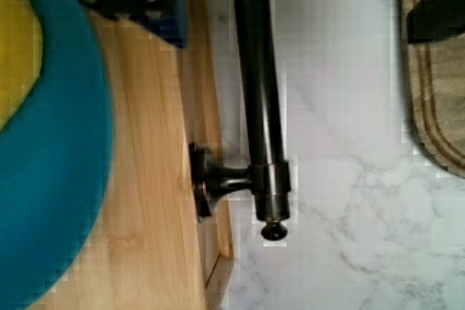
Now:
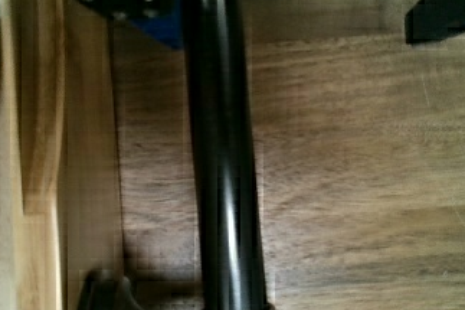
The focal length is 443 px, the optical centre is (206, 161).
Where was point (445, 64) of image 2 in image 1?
out of view
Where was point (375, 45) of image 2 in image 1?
out of view
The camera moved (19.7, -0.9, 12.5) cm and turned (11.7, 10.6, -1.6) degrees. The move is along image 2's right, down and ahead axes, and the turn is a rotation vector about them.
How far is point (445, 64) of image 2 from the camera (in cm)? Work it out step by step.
In image 1: out of view, so can't triangulate
Depth ≈ 21.9 cm
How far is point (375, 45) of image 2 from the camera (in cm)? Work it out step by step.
In image 1: out of view, so can't triangulate
Depth ≈ 21.9 cm
